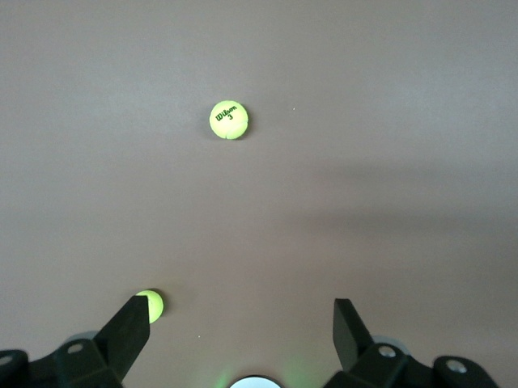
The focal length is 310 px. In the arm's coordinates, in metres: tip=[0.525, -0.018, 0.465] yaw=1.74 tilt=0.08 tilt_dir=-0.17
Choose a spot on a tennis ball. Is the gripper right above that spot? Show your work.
Tennis ball: at (229, 116)
Going straight down, the gripper lands at: (262, 189)
Error right in the image ≈ -0.053 m
Error up in the image ≈ 0.137 m
Image right, in the arm's axes = (cos(yaw), sin(yaw)) = (cos(1.74), sin(1.74)) = (-0.168, 0.986)
Image up, in the arm's axes = (-sin(yaw), cos(yaw)) = (-0.986, -0.168)
Move = error right × image right + error up × image up = -0.053 × (-0.168, 0.986) + 0.137 × (-0.986, -0.168) = (-0.126, -0.075) m
New position = tip + move = (0.525, -0.018) + (-0.126, -0.075) = (0.399, -0.093) m
Length of the move = √((-0.126)² + (-0.075)²) = 0.147 m
Lined up (within 0.02 m)? 0.147 ≥ 0.02, so no
